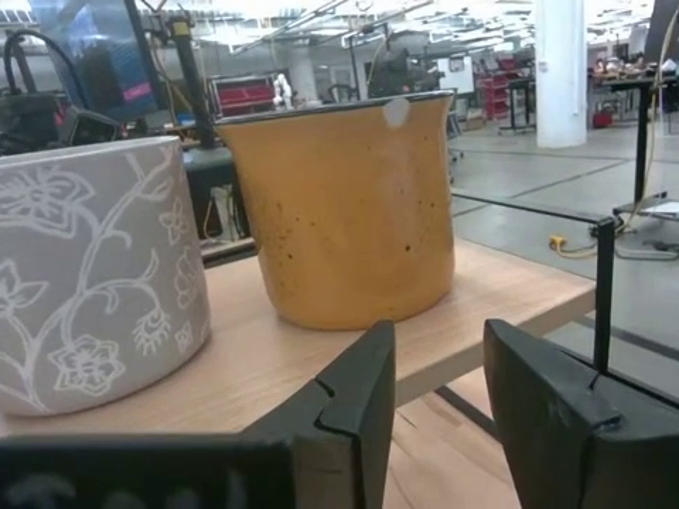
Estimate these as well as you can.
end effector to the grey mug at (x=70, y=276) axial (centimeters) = 4.4
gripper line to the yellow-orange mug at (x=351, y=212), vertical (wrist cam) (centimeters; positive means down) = -0.7
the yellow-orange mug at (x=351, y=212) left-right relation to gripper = left
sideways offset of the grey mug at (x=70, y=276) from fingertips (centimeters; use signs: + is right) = -11.9
